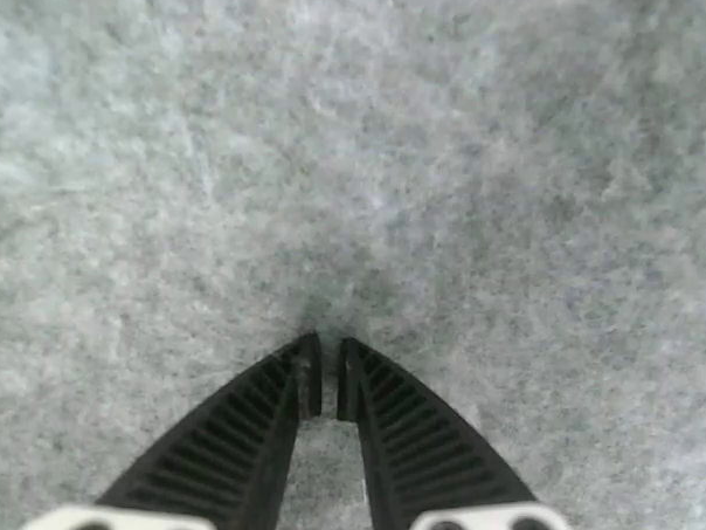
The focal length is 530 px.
Tell me whether pixel (144, 484) is closer to the camera than pixel (623, 55).
A. Yes
B. No
A
Could you estimate how far pixel (614, 386) is from the camera?
A. 13 centimetres
B. 6 centimetres
C. 3 centimetres
A
Depth reading at pixel (133, 195)?
A. 10 centimetres
B. 99 centimetres
C. 22 centimetres
D. 47 centimetres
A
